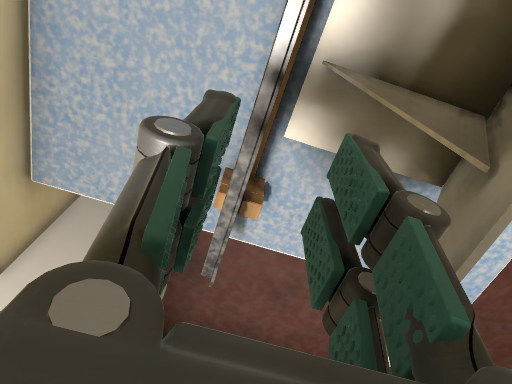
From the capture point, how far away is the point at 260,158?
392mm

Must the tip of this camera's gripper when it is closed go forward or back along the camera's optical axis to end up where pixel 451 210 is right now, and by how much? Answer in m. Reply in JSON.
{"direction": "forward", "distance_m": 0.090}

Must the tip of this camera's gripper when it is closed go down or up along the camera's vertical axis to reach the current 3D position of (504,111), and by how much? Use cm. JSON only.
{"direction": "up", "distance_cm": 6.0}

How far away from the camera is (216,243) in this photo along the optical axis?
0.30 m

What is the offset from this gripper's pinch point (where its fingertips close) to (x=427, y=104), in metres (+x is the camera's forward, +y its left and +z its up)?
(0.162, -0.138, 0.074)

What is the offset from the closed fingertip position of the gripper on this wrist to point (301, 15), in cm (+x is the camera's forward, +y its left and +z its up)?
(8.3, -2.2, 10.8)

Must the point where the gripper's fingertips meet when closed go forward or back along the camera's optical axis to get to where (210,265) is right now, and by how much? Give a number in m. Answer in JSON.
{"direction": "forward", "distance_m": 0.185}

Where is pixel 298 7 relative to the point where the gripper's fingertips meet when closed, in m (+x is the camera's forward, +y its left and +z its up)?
(0.081, -0.019, 0.112)

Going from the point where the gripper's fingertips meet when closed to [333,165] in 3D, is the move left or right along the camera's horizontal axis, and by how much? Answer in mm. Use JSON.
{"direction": "right", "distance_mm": 25}

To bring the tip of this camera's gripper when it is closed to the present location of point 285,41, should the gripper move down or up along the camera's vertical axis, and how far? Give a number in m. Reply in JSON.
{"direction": "up", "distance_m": 0.095}

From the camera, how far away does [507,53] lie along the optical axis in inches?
12.68

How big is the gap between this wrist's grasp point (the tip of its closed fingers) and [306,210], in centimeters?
29.9

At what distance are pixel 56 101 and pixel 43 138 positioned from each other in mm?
51

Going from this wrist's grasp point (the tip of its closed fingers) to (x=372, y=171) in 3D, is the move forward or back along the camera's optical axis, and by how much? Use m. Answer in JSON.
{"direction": "back", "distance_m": 0.024}

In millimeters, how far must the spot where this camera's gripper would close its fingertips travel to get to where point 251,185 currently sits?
252

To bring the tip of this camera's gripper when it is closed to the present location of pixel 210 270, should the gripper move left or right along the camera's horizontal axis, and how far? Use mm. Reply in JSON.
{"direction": "left", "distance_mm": 48}

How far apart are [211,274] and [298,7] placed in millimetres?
228

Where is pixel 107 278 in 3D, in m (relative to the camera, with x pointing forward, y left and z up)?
(0.042, 0.018, -0.010)

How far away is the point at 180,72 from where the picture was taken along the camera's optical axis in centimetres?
35.1
